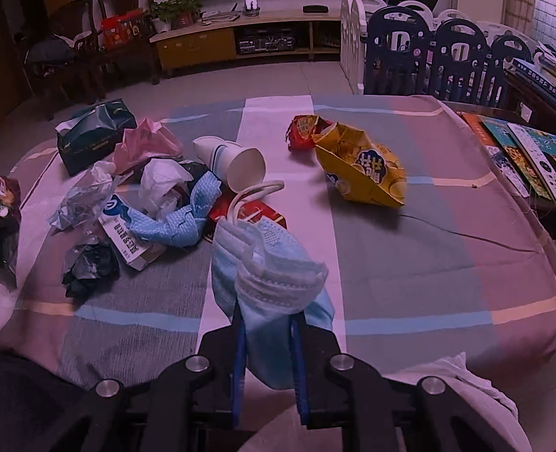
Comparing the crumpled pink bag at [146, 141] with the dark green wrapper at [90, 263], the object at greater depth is the crumpled pink bag.
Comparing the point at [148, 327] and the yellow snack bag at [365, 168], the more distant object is the yellow snack bag at [365, 168].
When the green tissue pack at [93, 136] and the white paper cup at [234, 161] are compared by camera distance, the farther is the green tissue pack.
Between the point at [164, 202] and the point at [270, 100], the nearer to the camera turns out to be the point at [164, 202].
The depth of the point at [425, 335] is 238 mm.
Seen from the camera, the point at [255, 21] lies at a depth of 1880 mm.
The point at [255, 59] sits 2220 mm from the camera.
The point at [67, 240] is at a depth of 349 mm.
